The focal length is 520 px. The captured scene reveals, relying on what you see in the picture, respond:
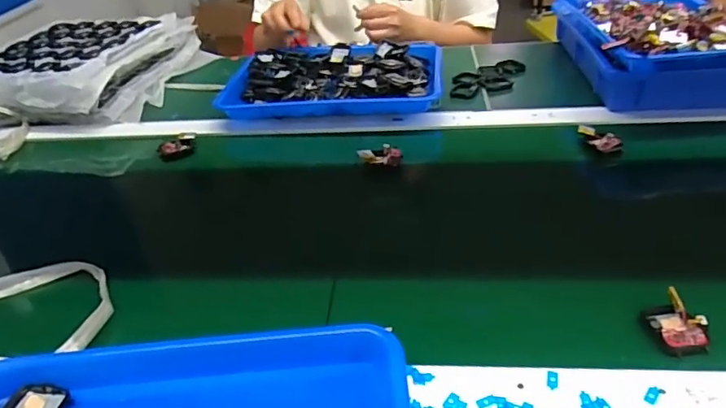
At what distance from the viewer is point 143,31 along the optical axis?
893mm

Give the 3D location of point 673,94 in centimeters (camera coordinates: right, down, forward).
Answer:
(40.3, -14.2, 67.8)

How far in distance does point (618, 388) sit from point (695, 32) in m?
0.467

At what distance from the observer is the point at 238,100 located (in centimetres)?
78.8

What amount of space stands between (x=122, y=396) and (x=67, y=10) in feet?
6.486

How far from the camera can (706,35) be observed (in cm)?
62.2

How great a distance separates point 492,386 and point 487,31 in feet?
2.890

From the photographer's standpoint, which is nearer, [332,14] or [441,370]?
[441,370]

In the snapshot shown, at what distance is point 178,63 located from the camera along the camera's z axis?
933mm

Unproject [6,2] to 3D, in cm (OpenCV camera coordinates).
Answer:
(-114.8, -65.0, 168.4)

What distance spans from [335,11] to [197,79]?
1.030 feet

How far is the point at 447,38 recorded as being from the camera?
1034mm

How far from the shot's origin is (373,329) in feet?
1.293

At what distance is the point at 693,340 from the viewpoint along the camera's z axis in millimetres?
398

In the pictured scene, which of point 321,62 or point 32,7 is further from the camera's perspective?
point 32,7

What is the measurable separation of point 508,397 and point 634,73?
46.6 centimetres

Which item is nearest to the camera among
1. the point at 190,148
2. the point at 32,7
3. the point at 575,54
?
the point at 190,148

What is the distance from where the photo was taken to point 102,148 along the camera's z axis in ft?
2.680

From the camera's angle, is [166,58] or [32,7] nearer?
[166,58]

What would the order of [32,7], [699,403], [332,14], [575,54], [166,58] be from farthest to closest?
1. [32,7]
2. [332,14]
3. [166,58]
4. [575,54]
5. [699,403]

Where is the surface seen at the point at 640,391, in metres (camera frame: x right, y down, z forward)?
(0.198, 0.134, 0.372)

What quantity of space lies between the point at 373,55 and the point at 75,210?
88.2 cm

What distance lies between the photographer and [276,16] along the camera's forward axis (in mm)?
853
